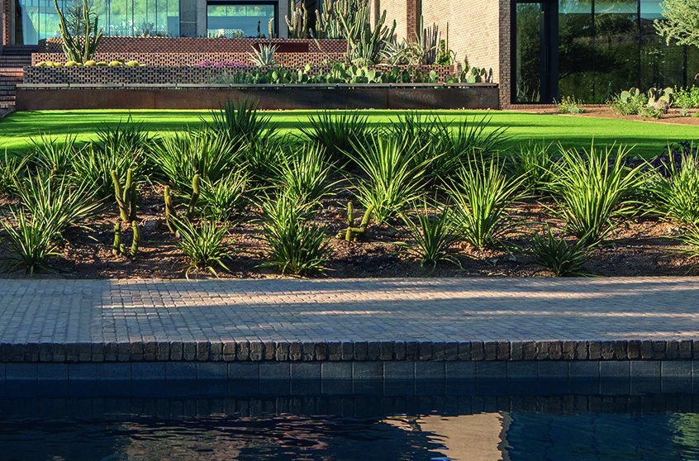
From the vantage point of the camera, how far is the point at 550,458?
5339 mm

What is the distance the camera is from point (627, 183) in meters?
11.1

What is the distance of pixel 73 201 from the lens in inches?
396

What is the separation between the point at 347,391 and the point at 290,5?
38.6 meters

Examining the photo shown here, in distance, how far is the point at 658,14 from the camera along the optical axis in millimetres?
29985

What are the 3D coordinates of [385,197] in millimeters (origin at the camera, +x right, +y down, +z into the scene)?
(382, -378, 10448)

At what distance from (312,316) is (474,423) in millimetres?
1950

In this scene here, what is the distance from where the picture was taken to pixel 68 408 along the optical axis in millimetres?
5856

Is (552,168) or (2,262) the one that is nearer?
(2,262)

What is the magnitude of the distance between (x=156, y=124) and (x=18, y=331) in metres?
10.6

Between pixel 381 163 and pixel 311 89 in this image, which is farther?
pixel 311 89

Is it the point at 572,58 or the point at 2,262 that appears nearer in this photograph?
the point at 2,262

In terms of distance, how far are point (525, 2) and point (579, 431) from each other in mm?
25228

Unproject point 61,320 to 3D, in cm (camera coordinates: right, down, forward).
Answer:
(-217, 68, 698)

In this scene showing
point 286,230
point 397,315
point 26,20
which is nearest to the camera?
point 397,315

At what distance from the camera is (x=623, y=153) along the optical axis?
11.3 meters

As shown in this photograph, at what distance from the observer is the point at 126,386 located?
20.3 feet

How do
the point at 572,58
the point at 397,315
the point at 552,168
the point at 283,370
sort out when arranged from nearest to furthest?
the point at 283,370 < the point at 397,315 < the point at 552,168 < the point at 572,58

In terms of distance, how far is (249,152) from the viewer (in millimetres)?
11341

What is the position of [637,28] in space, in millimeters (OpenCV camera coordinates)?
(8981, -6384, 30115)

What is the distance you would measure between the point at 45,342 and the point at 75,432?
964 millimetres

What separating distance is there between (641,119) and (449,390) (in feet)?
58.1

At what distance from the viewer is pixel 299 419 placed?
5.82 metres
